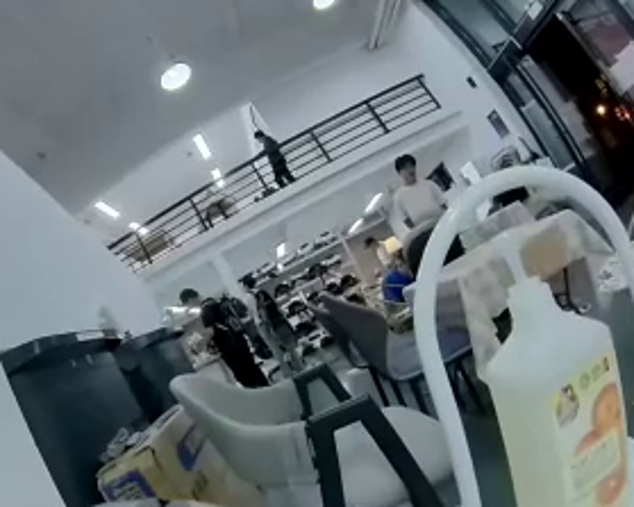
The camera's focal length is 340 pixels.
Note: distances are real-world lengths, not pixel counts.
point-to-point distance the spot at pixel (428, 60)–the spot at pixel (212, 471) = 6.87 m.
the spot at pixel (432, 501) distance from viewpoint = 0.53 m.
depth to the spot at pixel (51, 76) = 3.54 m.
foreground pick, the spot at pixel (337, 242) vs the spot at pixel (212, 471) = The spot at pixel (212, 471).
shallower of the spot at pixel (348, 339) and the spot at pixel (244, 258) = The spot at pixel (348, 339).
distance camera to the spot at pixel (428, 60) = 6.02 m.
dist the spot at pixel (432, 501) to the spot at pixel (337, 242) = 5.48 m.
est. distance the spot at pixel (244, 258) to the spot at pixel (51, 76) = 4.11 m.
